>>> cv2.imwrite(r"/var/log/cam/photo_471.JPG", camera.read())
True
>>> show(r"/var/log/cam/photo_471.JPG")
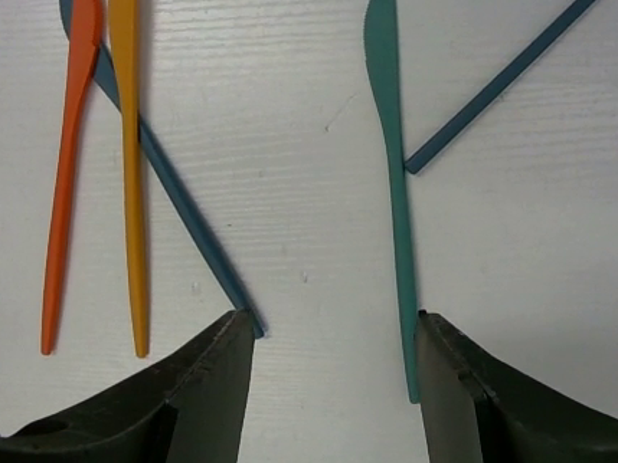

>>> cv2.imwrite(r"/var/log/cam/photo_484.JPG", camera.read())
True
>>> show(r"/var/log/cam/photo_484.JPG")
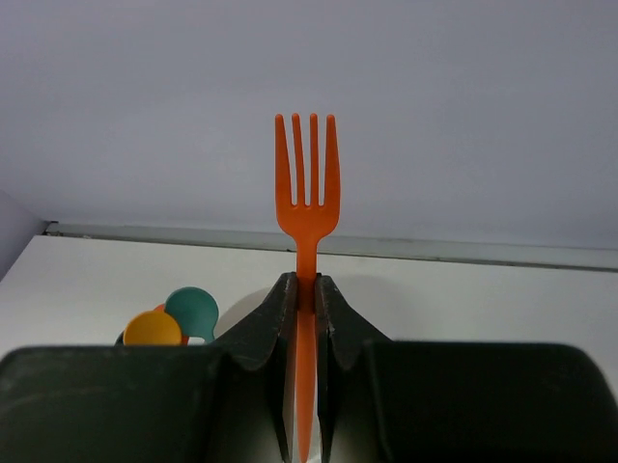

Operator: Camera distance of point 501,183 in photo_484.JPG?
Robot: 13.8 inches.
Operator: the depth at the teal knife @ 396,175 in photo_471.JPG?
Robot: 9.7 inches.
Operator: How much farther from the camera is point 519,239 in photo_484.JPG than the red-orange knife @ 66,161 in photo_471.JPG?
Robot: 5.4 inches.
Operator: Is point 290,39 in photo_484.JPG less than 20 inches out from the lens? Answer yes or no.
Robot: Yes.
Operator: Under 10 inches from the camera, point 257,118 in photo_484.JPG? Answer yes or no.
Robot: No.
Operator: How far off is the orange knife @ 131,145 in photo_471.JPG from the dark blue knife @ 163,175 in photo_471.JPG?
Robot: 0.8 inches.
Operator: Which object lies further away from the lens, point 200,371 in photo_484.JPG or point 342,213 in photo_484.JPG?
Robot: Point 342,213 in photo_484.JPG.
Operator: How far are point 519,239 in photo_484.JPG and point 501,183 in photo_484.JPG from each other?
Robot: 3.6 inches.
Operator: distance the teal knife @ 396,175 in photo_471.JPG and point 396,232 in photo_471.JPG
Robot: 1.0 inches.
